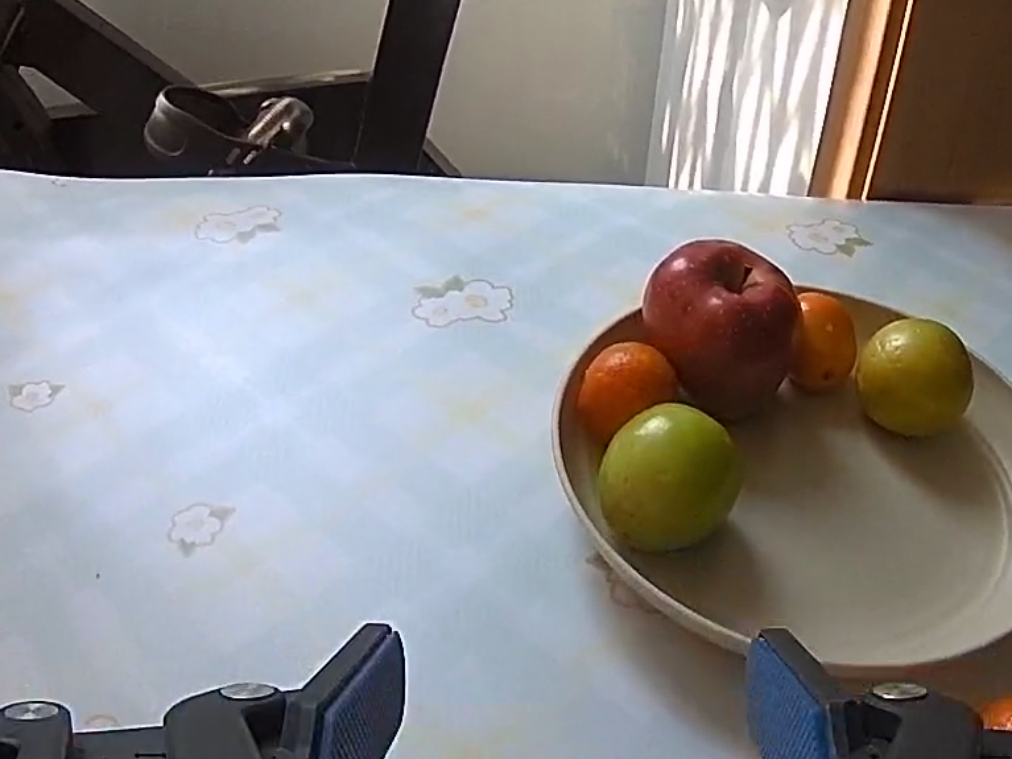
<question>If this photo were cropped to just its right half, would most of the yellow-green fruit near (915,375) survive the crop?</question>
<answer>yes</answer>
<question>If the gripper were directly over the red apple near (723,310) but should be over the yellow-green fruit near (915,375), which way should it shift to correct the error, left or right?</question>
<answer>right</answer>
